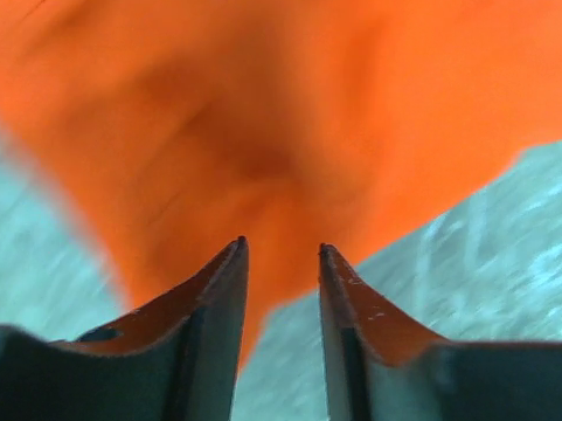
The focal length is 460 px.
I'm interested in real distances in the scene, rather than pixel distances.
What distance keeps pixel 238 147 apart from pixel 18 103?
3.12 inches

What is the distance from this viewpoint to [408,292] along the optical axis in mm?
246

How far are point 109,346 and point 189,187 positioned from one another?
4.96 inches

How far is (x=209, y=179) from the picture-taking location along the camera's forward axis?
0.19 m

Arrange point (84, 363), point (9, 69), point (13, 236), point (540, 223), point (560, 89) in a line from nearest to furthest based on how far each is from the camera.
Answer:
point (84, 363) → point (9, 69) → point (13, 236) → point (560, 89) → point (540, 223)

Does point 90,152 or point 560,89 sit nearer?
point 90,152

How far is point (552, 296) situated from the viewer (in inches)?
10.95

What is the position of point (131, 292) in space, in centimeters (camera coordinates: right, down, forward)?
(-6.5, 3.6, 20.4)

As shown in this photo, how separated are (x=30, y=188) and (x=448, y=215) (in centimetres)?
18.7

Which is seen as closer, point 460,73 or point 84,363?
point 84,363

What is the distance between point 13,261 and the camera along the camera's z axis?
0.612ft

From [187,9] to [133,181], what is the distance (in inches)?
2.67

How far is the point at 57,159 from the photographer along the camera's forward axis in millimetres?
172

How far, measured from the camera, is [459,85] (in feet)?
0.63

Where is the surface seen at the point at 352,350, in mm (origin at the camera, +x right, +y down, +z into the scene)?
(10, 20, 66)

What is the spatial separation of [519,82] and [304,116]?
4.08 inches

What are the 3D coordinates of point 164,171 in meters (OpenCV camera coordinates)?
(-0.046, -0.016, 0.183)

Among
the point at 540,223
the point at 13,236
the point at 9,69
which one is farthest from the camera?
the point at 540,223

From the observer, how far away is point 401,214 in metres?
0.22

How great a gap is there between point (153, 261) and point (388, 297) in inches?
4.86

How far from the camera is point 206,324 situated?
8.5cm

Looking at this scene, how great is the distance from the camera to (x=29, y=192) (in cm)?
17.6

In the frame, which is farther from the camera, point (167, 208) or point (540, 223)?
point (540, 223)
